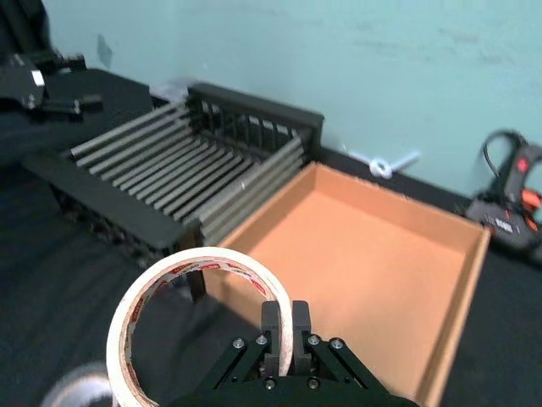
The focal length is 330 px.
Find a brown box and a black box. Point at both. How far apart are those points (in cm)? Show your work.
Brown box: at (373, 246), depth: about 35.9 cm
Black box: at (174, 174), depth: about 44.5 cm
Gap across the image: about 25.5 cm
Depth gap = 44.5 - 35.9 = 8.6 cm
Total distance = sqrt(gap across the image^2 + depth gap^2) = sqrt(25.5^2 + 8.6^2) = 26.9 cm
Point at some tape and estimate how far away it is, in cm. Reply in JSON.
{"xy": [194, 317], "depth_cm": 29.6}
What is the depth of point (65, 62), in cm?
40.9
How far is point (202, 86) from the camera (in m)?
0.485
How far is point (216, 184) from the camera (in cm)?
43.1
